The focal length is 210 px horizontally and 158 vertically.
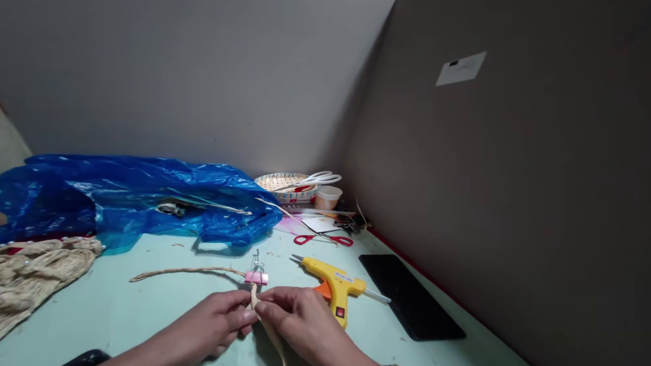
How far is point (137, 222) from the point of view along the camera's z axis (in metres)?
0.314

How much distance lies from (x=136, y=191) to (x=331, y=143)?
0.531 m

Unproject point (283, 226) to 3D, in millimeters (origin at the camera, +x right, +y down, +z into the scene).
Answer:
(-95, 132, 459)

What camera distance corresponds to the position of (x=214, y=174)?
15.41 inches

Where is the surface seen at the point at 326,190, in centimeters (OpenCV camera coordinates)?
(-0.1, 2.8, 57.6)

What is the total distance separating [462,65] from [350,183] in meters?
0.364

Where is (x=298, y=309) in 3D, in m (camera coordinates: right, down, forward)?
(-0.029, 0.180, 0.211)

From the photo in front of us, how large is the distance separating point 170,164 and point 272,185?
272 mm

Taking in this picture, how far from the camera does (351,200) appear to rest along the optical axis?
59.9cm

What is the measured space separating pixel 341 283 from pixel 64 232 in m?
0.525

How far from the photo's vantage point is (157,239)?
327mm

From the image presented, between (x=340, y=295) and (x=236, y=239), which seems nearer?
(x=340, y=295)

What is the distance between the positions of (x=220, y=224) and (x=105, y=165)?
0.279 metres

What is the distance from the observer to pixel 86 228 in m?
0.295

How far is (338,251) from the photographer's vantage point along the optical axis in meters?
0.415

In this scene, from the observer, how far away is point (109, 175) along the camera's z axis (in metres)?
0.329

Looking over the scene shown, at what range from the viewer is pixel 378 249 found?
17.49 inches

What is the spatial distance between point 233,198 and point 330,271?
0.997 ft

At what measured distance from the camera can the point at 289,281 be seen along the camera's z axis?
310 millimetres
